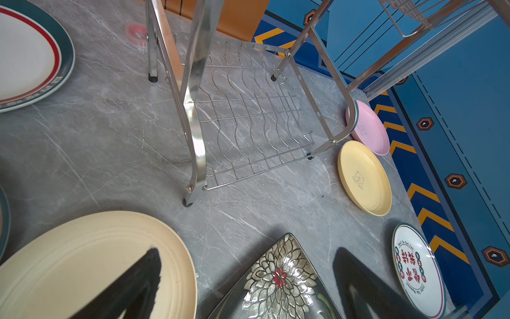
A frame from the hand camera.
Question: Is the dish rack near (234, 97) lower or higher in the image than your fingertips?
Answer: In the image, the dish rack near (234, 97) appears higher than the fingertips.

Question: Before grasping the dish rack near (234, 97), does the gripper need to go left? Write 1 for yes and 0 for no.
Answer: 1

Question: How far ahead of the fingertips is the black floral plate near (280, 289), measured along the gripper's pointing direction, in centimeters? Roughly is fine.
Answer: 11 cm more.

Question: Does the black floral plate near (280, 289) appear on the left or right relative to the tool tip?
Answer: Right.

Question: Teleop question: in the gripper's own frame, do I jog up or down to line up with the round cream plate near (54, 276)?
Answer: In the tool frame, the vertical direction toward the round cream plate near (54, 276) is down.

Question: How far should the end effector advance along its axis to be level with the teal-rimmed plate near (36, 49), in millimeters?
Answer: Still 244 mm.

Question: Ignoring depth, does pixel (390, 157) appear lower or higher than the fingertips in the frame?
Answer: Pixel (390, 157) is higher in the frame.

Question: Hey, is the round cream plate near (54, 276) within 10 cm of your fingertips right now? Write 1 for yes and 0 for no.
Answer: 0

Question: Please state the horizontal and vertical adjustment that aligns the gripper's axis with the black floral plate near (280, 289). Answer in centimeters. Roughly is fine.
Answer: Move the gripper 6 cm right and 23 cm down.

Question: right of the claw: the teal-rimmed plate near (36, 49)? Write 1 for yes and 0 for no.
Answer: 0

